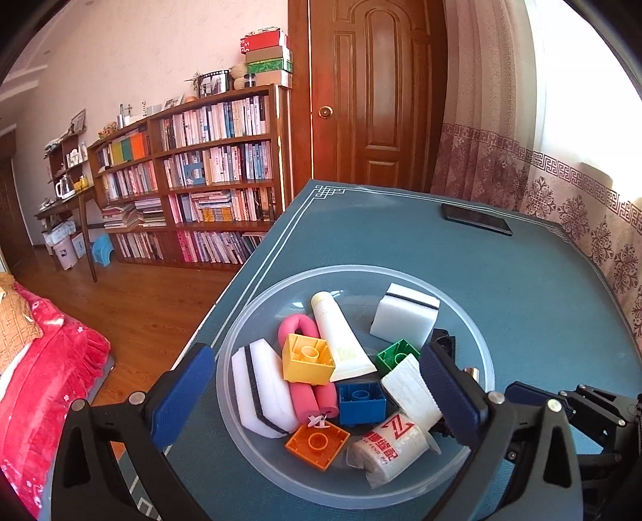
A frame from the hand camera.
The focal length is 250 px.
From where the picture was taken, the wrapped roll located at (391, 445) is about 0.117 meters away.
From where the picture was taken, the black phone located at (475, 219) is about 0.430 meters away.
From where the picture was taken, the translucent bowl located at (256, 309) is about 0.216 meters away.
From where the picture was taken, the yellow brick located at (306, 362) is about 0.151 meters away.
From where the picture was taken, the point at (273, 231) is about 0.404 meters away.
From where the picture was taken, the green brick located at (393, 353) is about 0.195 meters away.
